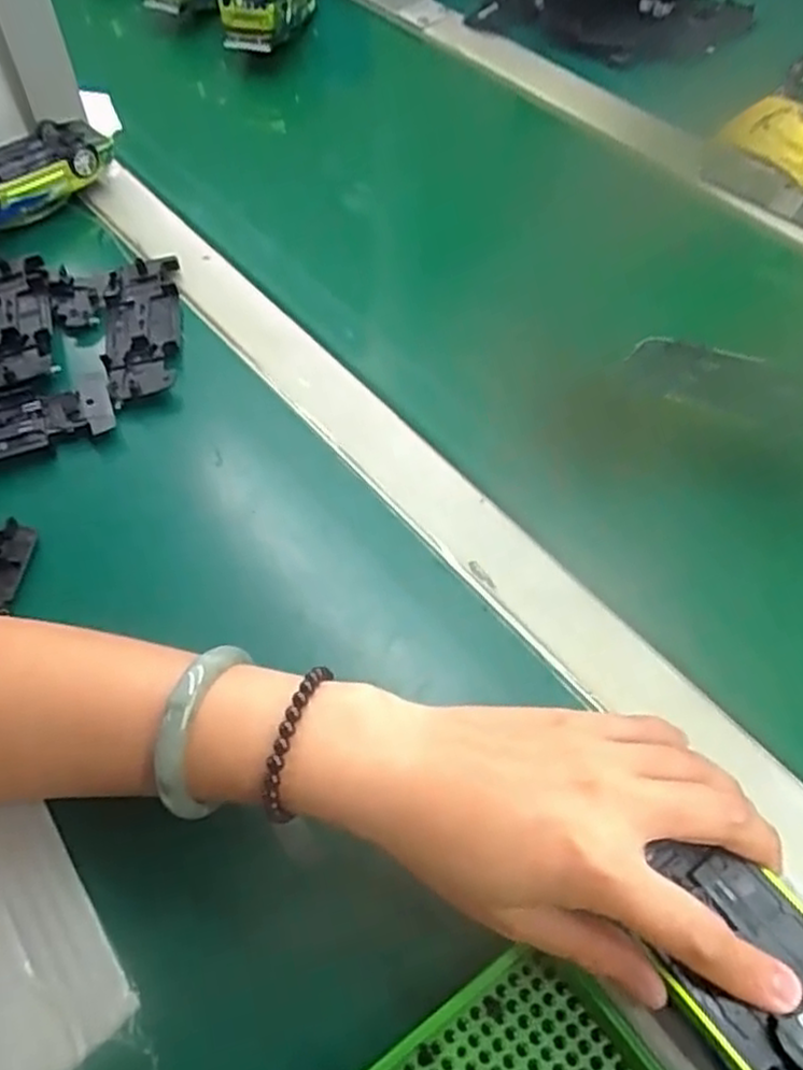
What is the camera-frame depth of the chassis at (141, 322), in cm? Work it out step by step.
Edges: (140, 257), (140, 400)
Actual span across the view ≈ 8.9 cm
Apparent span = 400 − 257 = 143 px
Focal length ≈ 770 px
Depth = focal length × actual span / apparent span = 770 × 8.9 / 143 = 47.9 cm
